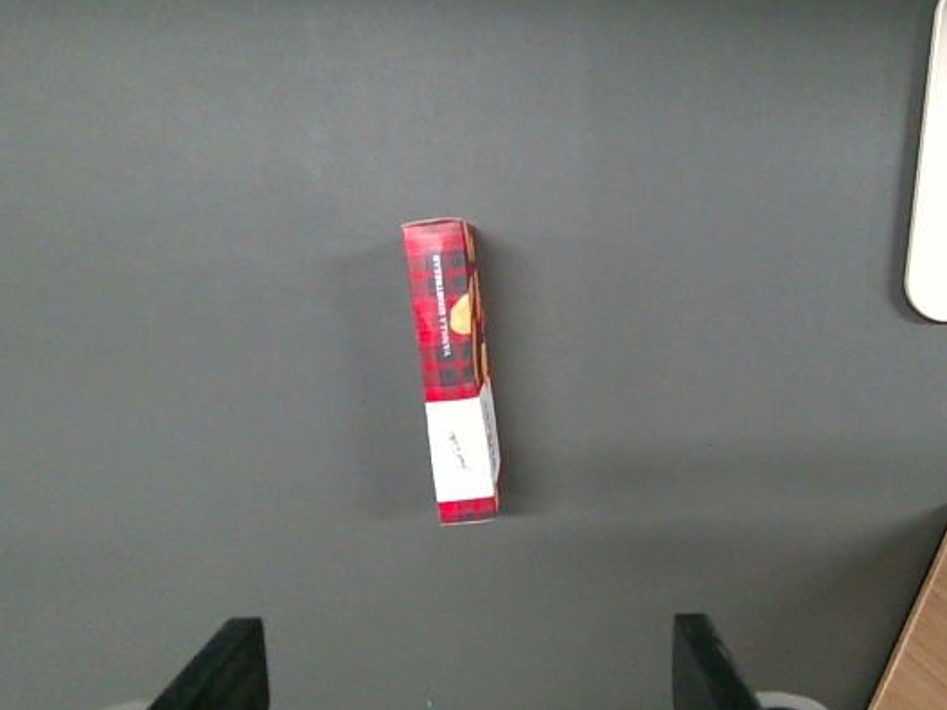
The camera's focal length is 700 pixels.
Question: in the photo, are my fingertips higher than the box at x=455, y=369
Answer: No.

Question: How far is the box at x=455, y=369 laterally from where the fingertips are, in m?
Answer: It's 0.027 m left.

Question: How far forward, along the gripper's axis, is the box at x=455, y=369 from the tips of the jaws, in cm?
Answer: 32.7 cm forward.

